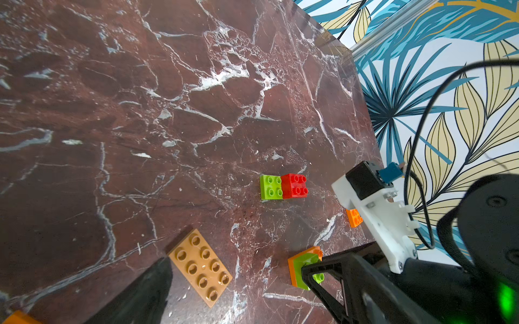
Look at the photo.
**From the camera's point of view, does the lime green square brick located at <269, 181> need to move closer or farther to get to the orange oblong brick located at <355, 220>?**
farther

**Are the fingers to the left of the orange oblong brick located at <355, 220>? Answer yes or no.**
yes

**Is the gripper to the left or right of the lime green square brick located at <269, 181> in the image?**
left

